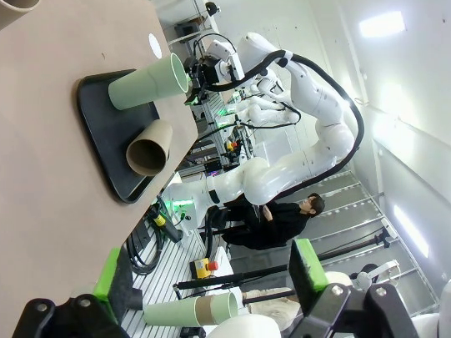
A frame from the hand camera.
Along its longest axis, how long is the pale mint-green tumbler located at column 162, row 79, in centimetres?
17.2 centimetres

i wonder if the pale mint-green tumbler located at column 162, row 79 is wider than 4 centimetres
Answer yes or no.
yes

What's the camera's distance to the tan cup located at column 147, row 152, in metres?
0.694 metres

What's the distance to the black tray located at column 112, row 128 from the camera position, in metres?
0.611 metres

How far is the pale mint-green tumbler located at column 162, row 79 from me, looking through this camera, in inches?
23.0 inches

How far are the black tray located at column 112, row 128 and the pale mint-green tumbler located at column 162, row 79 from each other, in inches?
5.8 inches

